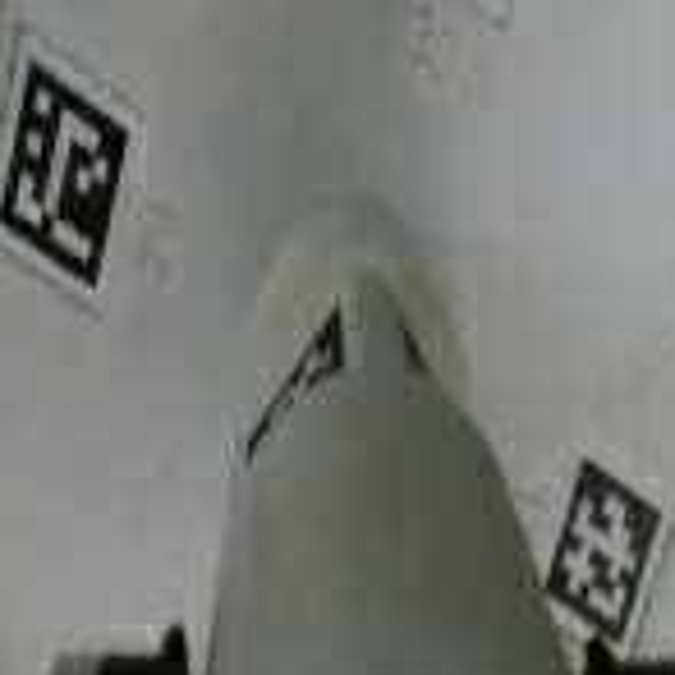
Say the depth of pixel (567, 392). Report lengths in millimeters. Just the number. 163
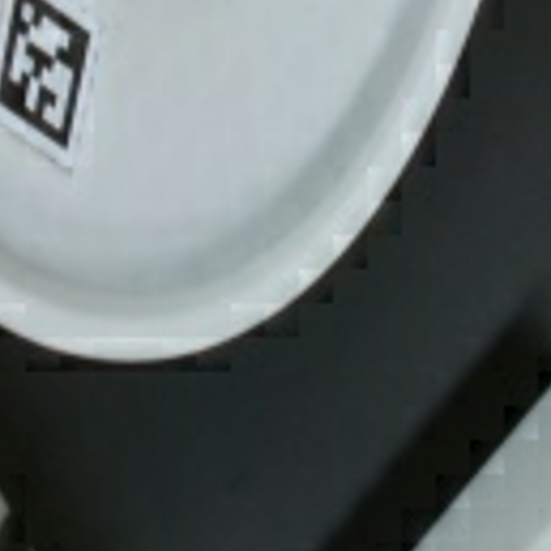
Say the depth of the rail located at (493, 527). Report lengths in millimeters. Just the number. 196
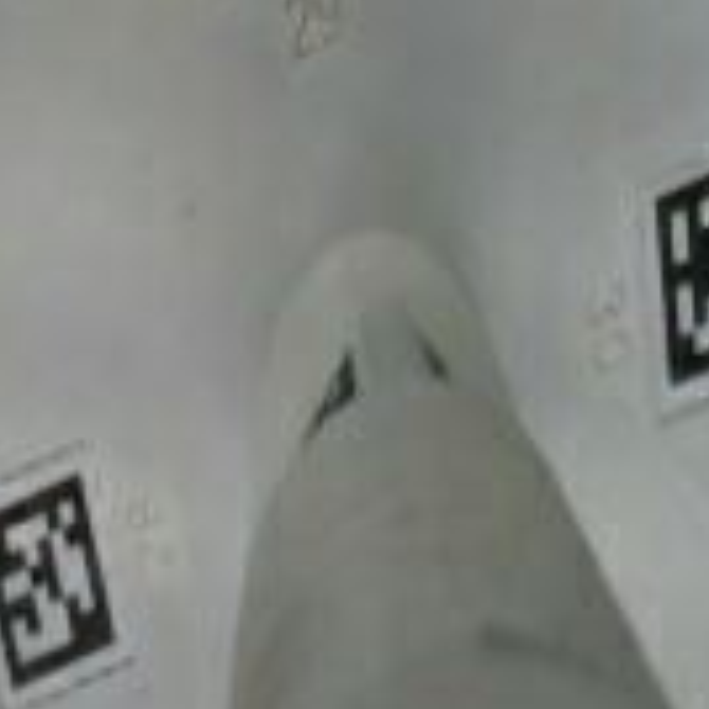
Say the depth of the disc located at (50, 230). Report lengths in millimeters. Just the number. 143
